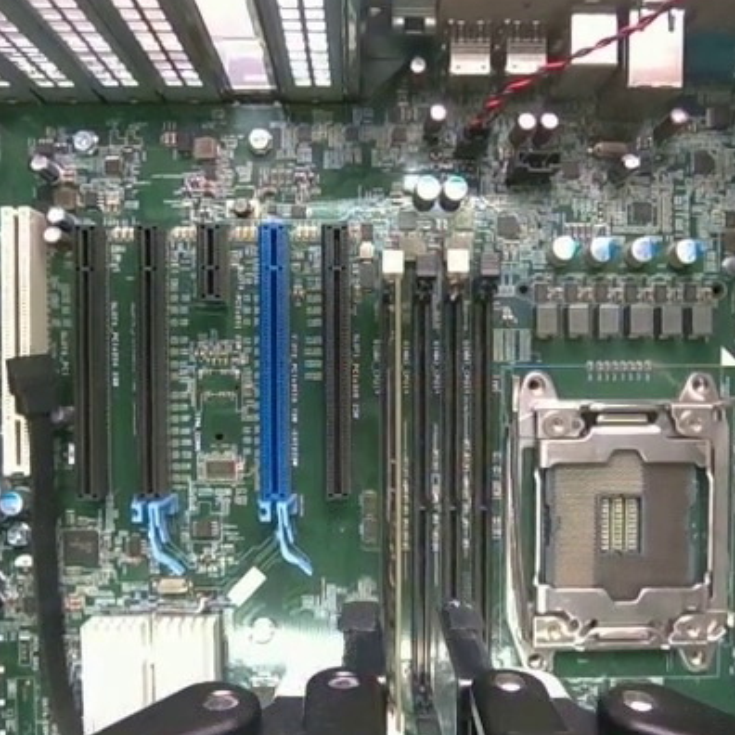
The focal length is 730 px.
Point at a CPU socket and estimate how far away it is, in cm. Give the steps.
Position in the image: (617, 522)
Opposite edges: (617, 647), (619, 401)
Apparent size = sqrt((619 - 617)**2 + (647 - 401)**2) = 246 px
True size ~ 8.4 cm
Depth = focal length * true size / apparent size = 730 * 8.4 / 246 = 24.9 cm
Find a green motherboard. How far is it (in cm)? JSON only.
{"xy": [303, 346], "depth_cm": 24.8}
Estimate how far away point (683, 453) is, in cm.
24.5
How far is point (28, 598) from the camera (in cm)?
24.8
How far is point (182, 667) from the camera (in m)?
0.240
